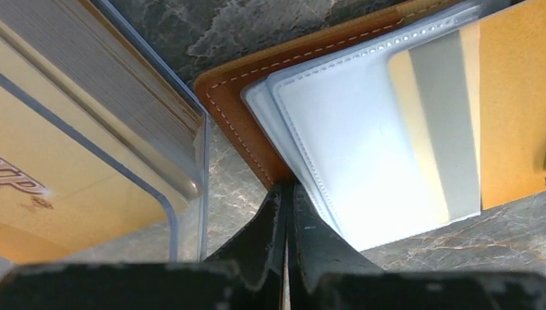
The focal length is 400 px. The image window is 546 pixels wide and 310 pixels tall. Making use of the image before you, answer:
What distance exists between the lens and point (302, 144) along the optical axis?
0.12 m

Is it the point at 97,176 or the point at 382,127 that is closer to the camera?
the point at 97,176

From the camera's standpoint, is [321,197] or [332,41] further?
[321,197]

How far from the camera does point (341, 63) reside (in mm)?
100

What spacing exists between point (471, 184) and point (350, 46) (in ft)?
0.23

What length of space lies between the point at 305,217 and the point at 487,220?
4.69 inches

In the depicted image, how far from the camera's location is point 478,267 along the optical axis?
0.716ft

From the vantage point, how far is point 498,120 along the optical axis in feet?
0.38

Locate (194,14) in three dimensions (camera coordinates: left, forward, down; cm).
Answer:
(1.9, 9.9, -3.5)

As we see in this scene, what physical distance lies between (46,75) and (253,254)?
0.05 metres

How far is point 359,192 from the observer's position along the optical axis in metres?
0.13

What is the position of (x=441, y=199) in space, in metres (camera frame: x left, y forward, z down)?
(-0.060, 0.141, 0.016)

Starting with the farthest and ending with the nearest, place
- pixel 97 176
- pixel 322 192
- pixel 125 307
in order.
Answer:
pixel 322 192 > pixel 97 176 > pixel 125 307

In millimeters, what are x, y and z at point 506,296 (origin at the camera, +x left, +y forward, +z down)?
(-19, 31, 11)

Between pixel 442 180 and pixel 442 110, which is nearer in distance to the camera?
pixel 442 110

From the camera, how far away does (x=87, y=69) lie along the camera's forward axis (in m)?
0.08

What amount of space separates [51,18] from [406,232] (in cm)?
13.3

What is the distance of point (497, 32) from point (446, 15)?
0.01 meters

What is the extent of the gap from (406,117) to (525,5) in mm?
40

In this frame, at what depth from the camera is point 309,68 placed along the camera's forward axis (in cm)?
10.1

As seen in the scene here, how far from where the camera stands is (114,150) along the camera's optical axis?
0.08m

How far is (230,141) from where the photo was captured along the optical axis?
0.402ft

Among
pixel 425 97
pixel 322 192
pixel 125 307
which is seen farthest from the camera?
pixel 322 192
